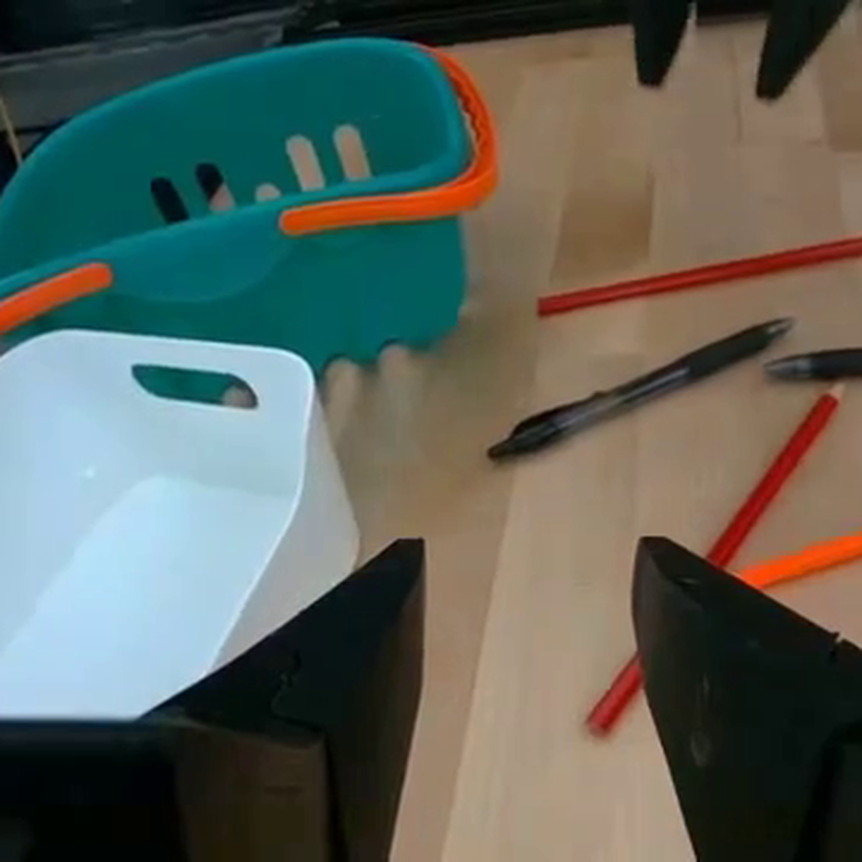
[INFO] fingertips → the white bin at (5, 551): 25.8 cm
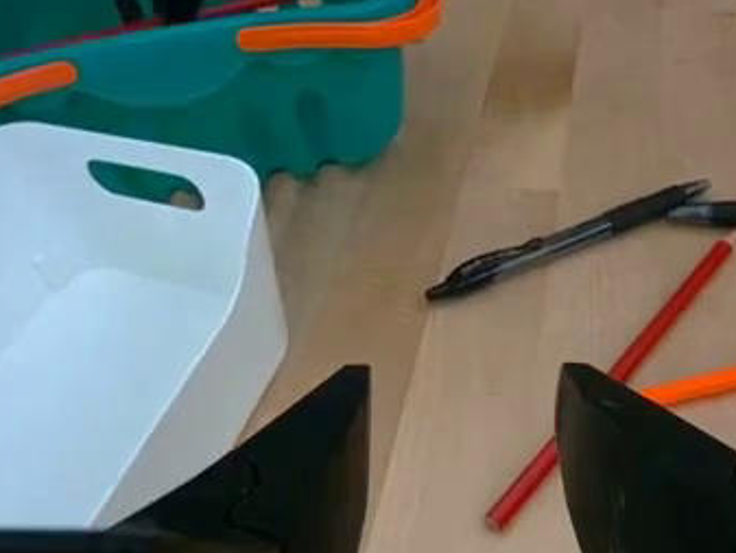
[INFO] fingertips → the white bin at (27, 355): 26.1 cm
